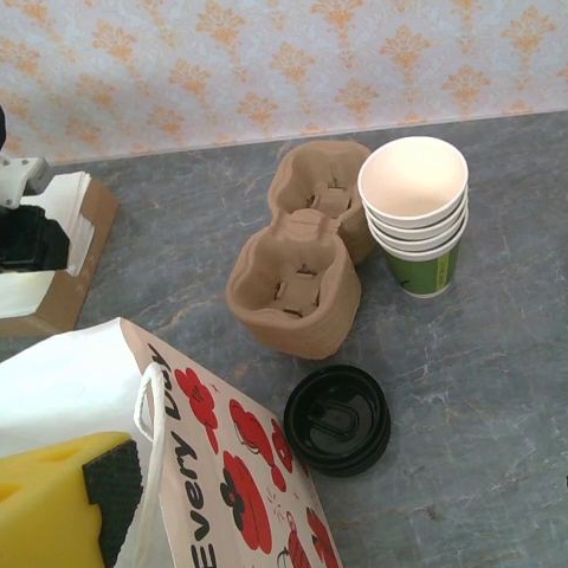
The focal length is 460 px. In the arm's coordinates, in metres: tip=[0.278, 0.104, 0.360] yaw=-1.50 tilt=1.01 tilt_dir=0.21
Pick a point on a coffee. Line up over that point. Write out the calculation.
Coffee: pixel (339, 418)
Where the gripper would land: (441, 532)
Offset right in the image ~ -0.080 m
Offset up in the image ~ 0.090 m
Image right, in the arm's axes = (cos(yaw), sin(yaw)) = (cos(-1.50), sin(-1.50)) = (0.071, -0.997)
Image up, in the arm's axes = (-sin(yaw), cos(yaw)) = (0.997, 0.071)
Move = offset right * image right + offset up * image up = -0.080 * (0.071, -0.997) + 0.090 * (0.997, 0.071) = (0.084, 0.086) m
Goal = tip + move = (0.278, 0.104) + (0.084, 0.086) = (0.362, 0.190) m
Length of the move = sqrt(0.084**2 + 0.086**2) = 0.120 m
Already lined up (within 0.02 m)? 0.120 >= 0.02, so no
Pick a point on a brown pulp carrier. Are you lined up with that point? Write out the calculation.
Brown pulp carrier: pixel (296, 284)
Where the gripper would land: (441, 532)
Offset right in the image ~ -0.116 m
Offset up in the image ~ 0.213 m
Image right, in the arm's axes = (cos(yaw), sin(yaw)) = (cos(-1.50), sin(-1.50)) = (0.071, -0.997)
Image up, in the arm's axes = (-sin(yaw), cos(yaw)) = (0.997, 0.071)
Move = offset right * image right + offset up * image up = -0.116 * (0.071, -0.997) + 0.213 * (0.997, 0.071) = (0.204, 0.131) m
Goal = tip + move = (0.278, 0.104) + (0.204, 0.131) = (0.482, 0.235) m
Length of the move = sqrt(0.204**2 + 0.131**2) = 0.242 m
Lined up (within 0.02 m)? 0.242 >= 0.02, so no
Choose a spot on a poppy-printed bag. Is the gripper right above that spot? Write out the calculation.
Poppy-printed bag: pixel (237, 468)
Where the gripper would land: (441, 532)
Offset right in the image ~ -0.104 m
Offset up in the image ~ 0.026 m
Image right, in the arm's axes = (cos(yaw), sin(yaw)) = (cos(-1.50), sin(-1.50)) = (0.071, -0.997)
Image up, in the arm's axes = (-sin(yaw), cos(yaw)) = (0.997, 0.071)
Move = offset right * image right + offset up * image up = -0.104 * (0.071, -0.997) + 0.026 * (0.997, 0.071) = (0.019, 0.106) m
Goal = tip + move = (0.278, 0.104) + (0.019, 0.106) = (0.297, 0.210) m
Length of the move = sqrt(0.019**2 + 0.106**2) = 0.108 m
Lined up (within 0.02 m)? 0.108 >= 0.02, so no
